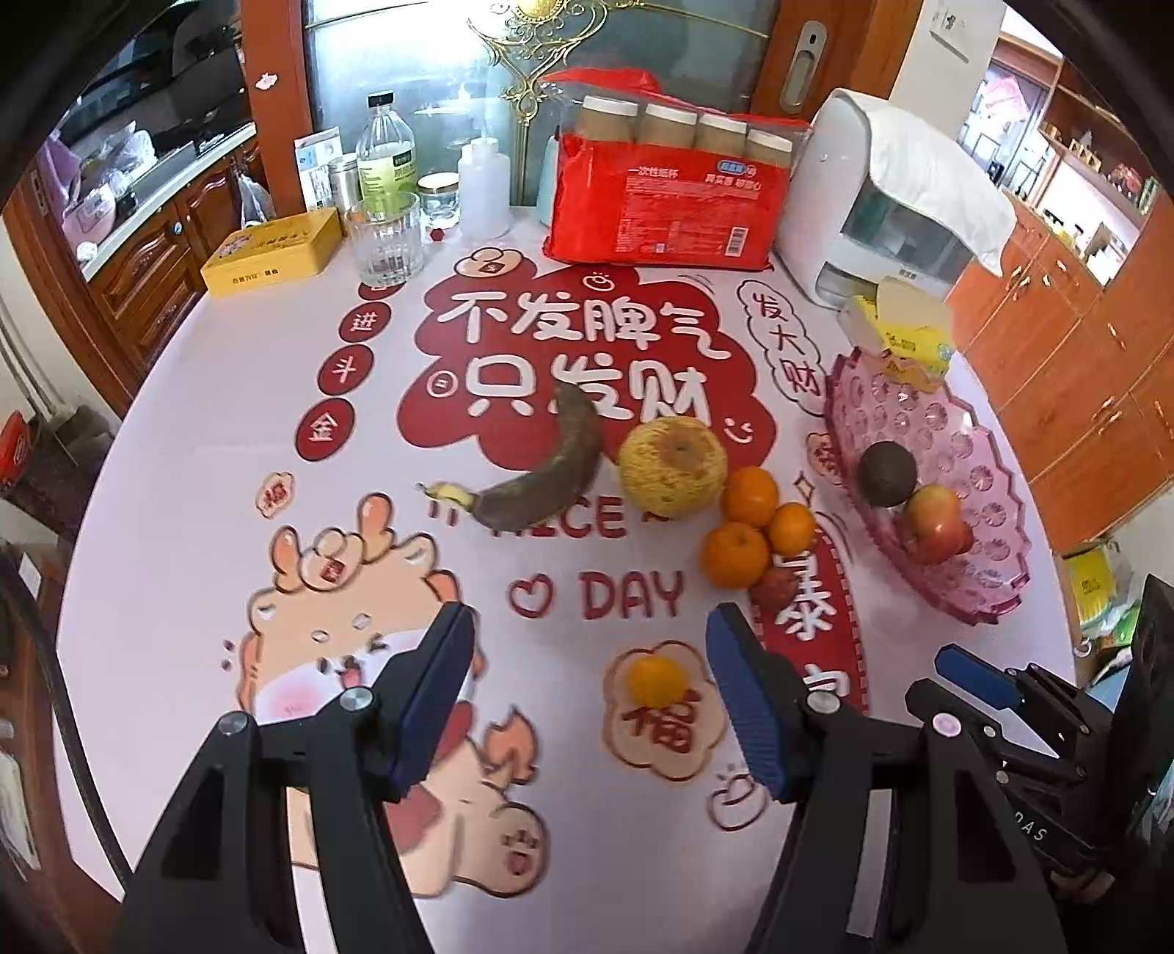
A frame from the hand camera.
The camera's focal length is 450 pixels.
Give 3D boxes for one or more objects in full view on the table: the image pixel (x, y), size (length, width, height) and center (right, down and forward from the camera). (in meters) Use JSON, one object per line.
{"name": "yellow pear", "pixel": [671, 467], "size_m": [0.065, 0.054, 0.061], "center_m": [0.053, 0.002, 0.300]}
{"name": "orange fruit", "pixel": [734, 555], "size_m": [0.044, 0.036, 0.036], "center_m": [0.097, 0.055, 0.288]}
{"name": "dark brown banana", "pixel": [536, 496], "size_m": [0.133, 0.075, 0.030], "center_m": [-0.036, -0.006, 0.310]}
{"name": "orange fruit", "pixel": [791, 531], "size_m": [0.035, 0.032, 0.037], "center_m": [0.144, 0.042, 0.303]}

